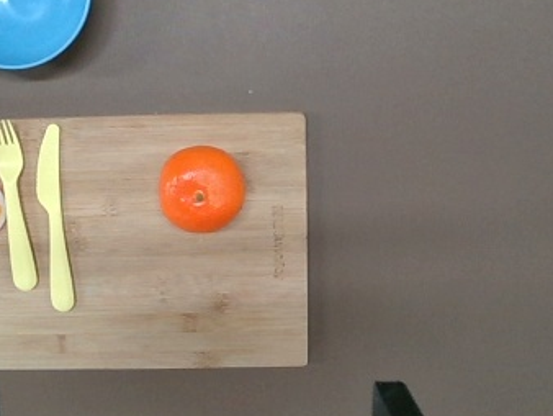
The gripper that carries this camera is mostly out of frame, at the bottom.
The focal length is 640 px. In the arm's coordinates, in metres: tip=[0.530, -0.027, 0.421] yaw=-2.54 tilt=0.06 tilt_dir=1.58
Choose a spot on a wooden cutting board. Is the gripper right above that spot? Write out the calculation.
Wooden cutting board: pixel (169, 297)
Spot straight below the gripper: (231, 167)
Gap right in the picture ≈ -0.061 m
Gap up in the picture ≈ -0.128 m
Picture right, in the arm's axes = (cos(yaw), sin(yaw)) = (cos(-2.54), sin(-2.54)) = (-0.824, -0.566)
Picture up, in the arm's axes = (-sin(yaw), cos(yaw)) = (0.566, -0.824)
Move = gap right × picture right + gap up × picture up = -0.061 × (-0.824, -0.566) + (-0.128) × (0.566, -0.824) = (-0.022, 0.140) m
Goal = tip + move = (0.530, -0.027) + (-0.022, 0.140) = (0.508, 0.113) m
Length of the move = √((-0.022)² + 0.140²) = 0.142 m
Lined up (within 0.02 m)? 0.142 ≥ 0.02, so no
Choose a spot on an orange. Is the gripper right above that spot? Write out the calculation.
Orange: pixel (202, 180)
Spot straight below the gripper: (231, 167)
Gap right in the picture ≈ -0.024 m
Gap up in the picture ≈ -0.009 m
Picture right, in the arm's axes = (cos(yaw), sin(yaw)) = (cos(-2.54), sin(-2.54)) = (-0.824, -0.566)
Picture up, in the arm's axes = (-sin(yaw), cos(yaw)) = (0.566, -0.824)
Move = gap right × picture right + gap up × picture up = -0.024 × (-0.824, -0.566) + (-0.009) × (0.566, -0.824) = (0.015, 0.021) m
Goal = tip + move = (0.530, -0.027) + (0.015, 0.021) = (0.545, -0.006) m
Length of the move = √(0.015² + 0.021²) = 0.026 m
Lined up (within 0.02 m)? 0.026 ≥ 0.02, so no
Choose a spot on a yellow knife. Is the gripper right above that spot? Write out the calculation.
Yellow knife: pixel (49, 182)
Spot straight below the gripper: (231, 167)
Gap right in the picture ≈ -0.168 m
Gap up in the picture ≈ -0.018 m
Picture right, in the arm's axes = (cos(yaw), sin(yaw)) = (cos(-2.54), sin(-2.54)) = (-0.824, -0.566)
Picture up, in the arm's axes = (-sin(yaw), cos(yaw)) = (0.566, -0.824)
Move = gap right × picture right + gap up × picture up = -0.168 × (-0.824, -0.566) + (-0.018) × (0.566, -0.824) = (0.128, 0.110) m
Goal = tip + move = (0.530, -0.027) + (0.128, 0.110) = (0.658, 0.083) m
Length of the move = √(0.128² + 0.110²) = 0.169 m
Lined up (within 0.02 m)? 0.169 ≥ 0.02, so no
